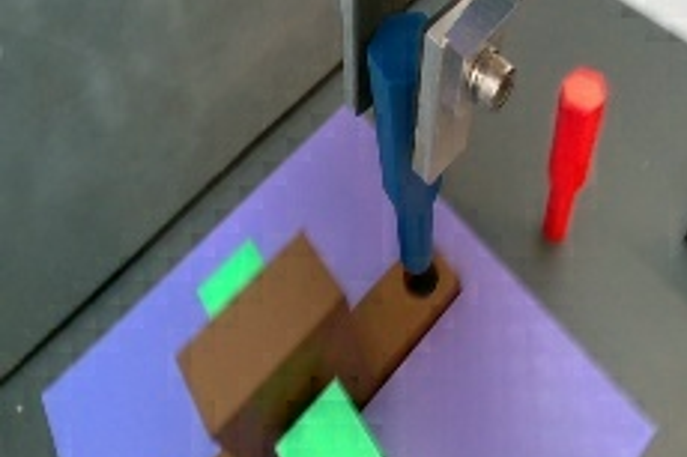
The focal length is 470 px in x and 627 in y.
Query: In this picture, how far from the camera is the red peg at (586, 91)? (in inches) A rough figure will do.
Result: 9 in
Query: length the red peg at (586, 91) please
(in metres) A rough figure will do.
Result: 0.10 m
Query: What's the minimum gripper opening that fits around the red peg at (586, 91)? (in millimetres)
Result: 22 mm
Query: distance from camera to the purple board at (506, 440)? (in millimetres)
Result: 218 mm
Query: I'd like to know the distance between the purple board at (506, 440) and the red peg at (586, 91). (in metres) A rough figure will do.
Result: 0.14 m
